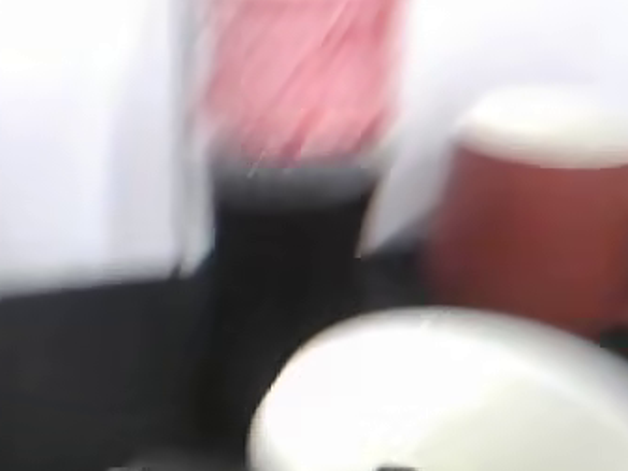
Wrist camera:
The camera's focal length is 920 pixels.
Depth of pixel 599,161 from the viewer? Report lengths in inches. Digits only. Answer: 14.2
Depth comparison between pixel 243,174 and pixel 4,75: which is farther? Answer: pixel 4,75
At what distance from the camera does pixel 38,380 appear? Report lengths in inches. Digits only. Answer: 13.4
